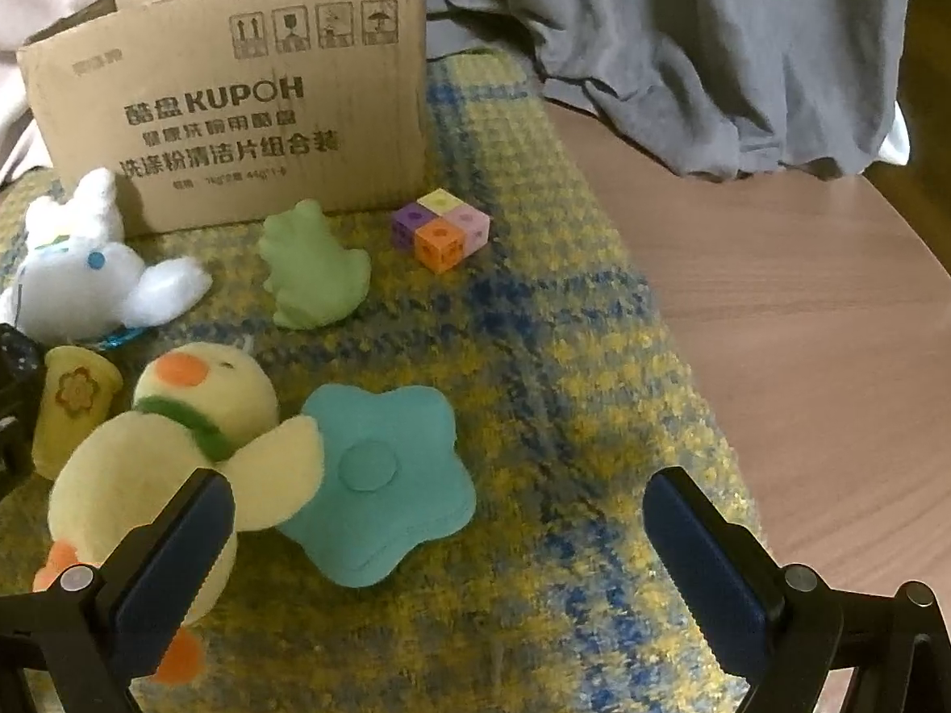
Question: Please tell me whether the yellow toy cup or the coloured cube block located at column 440, row 243 is farther from the camera. Tell me briefly.
Answer: The more distant is the coloured cube block.

Question: Before the grasp: does the coloured cube block located at column 440, row 243 fit within a 4 centimeters grip aperture? Yes or no?
Answer: yes

Question: Please report the distance between the lens and the teal flower-shaped plush. Tell me briefly.
Answer: Its depth is about 16.3 centimeters.

Question: Tell me how far it is between the yellow-blue cloth located at column 531, row 669 and the yellow plush duck located at column 203, row 402. Tell me briefly.
Answer: I get 14.5 centimeters.

Question: Depth of the yellow-blue cloth located at column 531, row 669 from the viewer? Tell me briefly.
Answer: It's about 13.9 centimeters away.

